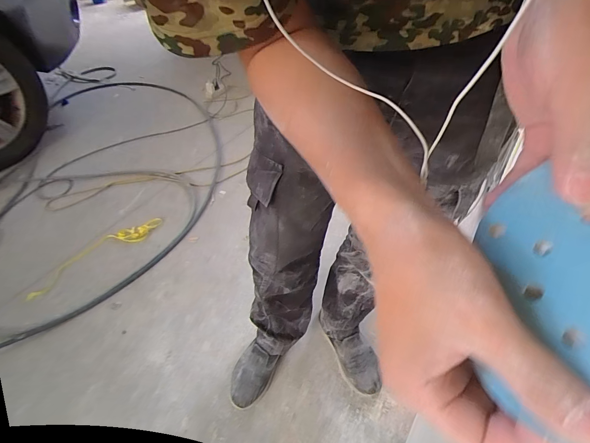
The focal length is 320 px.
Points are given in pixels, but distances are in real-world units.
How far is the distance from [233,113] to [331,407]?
1.472 metres

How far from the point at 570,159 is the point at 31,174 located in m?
2.045

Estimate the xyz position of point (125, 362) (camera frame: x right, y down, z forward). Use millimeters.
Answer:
(-492, 408, 933)

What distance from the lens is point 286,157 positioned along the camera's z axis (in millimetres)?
466

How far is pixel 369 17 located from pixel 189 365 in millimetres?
922

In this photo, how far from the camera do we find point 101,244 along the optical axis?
3.937ft

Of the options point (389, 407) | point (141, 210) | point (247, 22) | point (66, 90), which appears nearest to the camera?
point (247, 22)

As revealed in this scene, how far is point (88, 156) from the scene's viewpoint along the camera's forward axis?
5.212 feet

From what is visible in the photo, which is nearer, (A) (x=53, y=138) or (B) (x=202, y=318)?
(B) (x=202, y=318)

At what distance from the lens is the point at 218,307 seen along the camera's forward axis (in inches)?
40.34

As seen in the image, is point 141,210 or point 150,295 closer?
point 150,295

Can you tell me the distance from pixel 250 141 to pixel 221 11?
1384 millimetres

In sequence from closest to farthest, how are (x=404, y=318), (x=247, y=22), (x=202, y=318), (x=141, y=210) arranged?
1. (x=404, y=318)
2. (x=247, y=22)
3. (x=202, y=318)
4. (x=141, y=210)

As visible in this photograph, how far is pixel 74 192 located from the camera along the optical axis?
1451 mm

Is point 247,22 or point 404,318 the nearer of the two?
point 404,318

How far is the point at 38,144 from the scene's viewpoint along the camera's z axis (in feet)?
5.750

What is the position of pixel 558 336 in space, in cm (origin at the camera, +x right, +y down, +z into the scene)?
(12.0, 5.2, 14.6)

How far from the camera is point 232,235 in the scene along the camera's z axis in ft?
3.873

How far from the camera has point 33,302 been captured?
107.3 cm

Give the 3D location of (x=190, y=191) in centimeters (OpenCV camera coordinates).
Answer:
(-43.9, -12.8, 134.8)

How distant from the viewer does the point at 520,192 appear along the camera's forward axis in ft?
0.627

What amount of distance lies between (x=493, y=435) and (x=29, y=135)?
2.261 metres

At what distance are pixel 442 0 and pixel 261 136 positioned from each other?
273 mm
